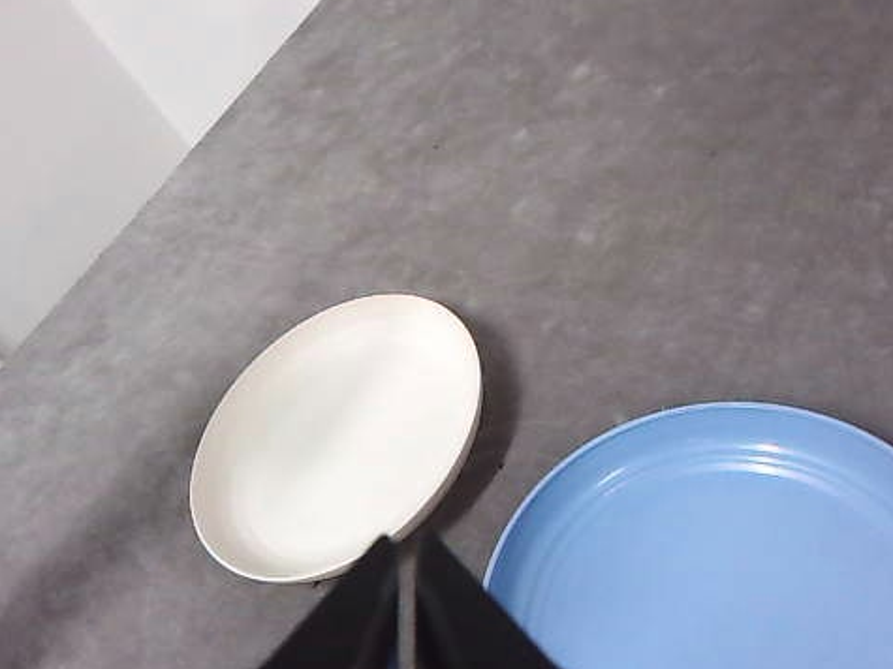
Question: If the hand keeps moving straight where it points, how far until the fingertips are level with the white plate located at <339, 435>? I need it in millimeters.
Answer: 367 millimeters in the pointing direction.

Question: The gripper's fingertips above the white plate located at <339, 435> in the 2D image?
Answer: No.

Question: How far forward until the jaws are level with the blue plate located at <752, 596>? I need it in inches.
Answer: Roughly 7.4 inches ahead of the tips.

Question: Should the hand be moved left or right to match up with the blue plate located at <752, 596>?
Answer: Right, I think.

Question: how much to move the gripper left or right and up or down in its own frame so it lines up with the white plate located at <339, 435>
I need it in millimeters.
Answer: It's 39 millimeters to the left and 162 millimeters down in the gripper's frame.

